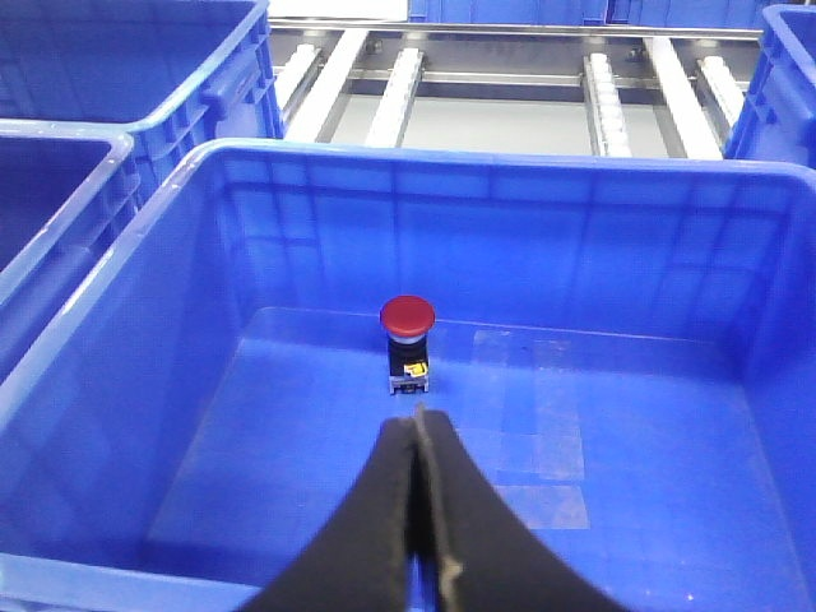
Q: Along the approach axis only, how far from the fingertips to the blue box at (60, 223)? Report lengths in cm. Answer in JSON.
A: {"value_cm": 28}
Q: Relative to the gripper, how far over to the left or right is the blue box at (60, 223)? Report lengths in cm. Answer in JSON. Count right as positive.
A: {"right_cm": -22}
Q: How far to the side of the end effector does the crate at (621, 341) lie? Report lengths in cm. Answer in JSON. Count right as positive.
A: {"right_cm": 17}
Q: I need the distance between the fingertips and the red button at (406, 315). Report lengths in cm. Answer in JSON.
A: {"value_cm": 33}
